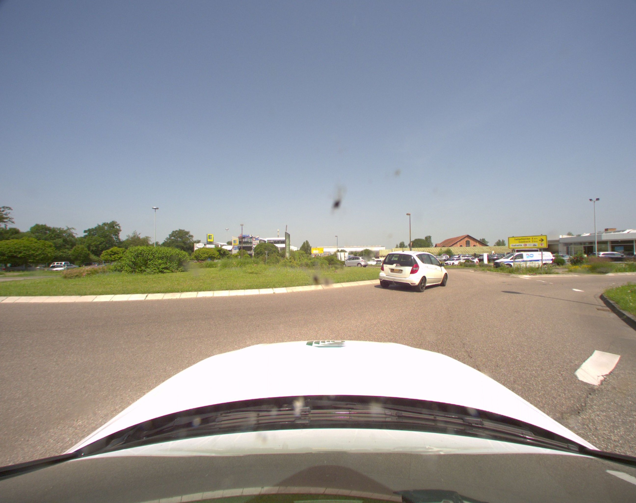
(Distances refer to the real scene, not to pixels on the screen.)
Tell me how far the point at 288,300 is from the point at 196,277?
675 cm

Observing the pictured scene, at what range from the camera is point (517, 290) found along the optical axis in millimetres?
9893

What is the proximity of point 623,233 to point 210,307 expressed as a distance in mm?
67266

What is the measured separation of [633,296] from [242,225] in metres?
47.1

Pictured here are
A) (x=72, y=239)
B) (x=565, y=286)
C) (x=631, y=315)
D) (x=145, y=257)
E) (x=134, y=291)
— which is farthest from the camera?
(x=72, y=239)

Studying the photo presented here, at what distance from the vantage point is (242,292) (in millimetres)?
8456

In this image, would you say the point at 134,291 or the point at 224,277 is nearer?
the point at 134,291

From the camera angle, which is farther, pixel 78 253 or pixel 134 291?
pixel 78 253

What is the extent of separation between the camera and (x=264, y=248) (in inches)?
2209

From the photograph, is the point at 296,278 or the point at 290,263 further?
the point at 290,263

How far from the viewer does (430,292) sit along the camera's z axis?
8862 millimetres

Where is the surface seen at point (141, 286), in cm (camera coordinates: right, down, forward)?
(-699, 140, 920)

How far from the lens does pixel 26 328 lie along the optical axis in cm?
485

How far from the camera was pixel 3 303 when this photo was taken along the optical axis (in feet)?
24.2

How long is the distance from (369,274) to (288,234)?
1126 centimetres

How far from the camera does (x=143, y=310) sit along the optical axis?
6.12 metres

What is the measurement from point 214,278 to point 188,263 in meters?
6.92

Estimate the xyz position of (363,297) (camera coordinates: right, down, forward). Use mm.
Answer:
(1315, 1522, 7690)

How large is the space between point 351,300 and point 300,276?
5.57 m

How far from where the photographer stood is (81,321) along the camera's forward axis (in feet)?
17.2

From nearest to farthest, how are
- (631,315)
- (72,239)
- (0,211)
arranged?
1. (631,315)
2. (0,211)
3. (72,239)

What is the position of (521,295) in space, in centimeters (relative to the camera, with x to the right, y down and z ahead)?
(723, 162, 865)

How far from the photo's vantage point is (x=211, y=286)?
8.73m
